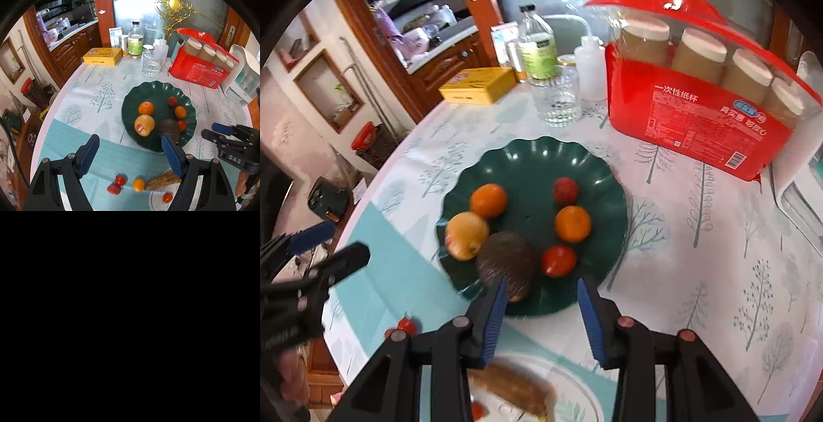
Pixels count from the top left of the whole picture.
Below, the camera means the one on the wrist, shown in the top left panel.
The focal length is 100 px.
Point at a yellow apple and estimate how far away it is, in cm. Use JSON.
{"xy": [144, 125], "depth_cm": 23.9}
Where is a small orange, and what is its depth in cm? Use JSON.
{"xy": [138, 185], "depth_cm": 18.9}
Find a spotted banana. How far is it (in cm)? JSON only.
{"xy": [162, 180], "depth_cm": 19.0}
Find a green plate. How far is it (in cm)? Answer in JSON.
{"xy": [128, 104], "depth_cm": 30.8}
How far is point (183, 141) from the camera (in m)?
0.244
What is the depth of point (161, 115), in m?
0.302
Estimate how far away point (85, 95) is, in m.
0.351
